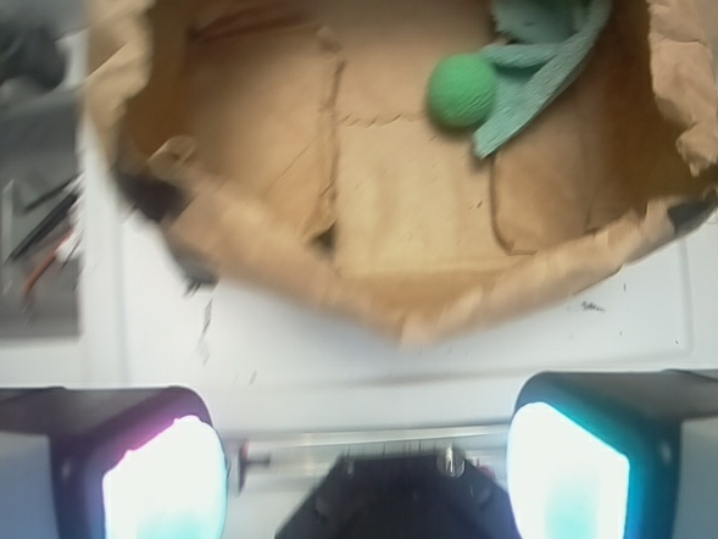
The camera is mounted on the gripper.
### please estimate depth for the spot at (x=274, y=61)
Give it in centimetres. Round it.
26

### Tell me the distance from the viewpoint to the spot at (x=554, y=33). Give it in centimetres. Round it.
23

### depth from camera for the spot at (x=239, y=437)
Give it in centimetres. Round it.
23

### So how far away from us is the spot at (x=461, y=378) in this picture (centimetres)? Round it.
24

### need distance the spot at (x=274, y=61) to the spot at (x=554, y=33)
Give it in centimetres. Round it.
17

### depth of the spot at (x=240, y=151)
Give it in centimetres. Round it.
26

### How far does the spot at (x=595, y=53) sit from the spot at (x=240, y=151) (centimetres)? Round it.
23

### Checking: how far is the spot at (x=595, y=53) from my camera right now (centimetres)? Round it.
23

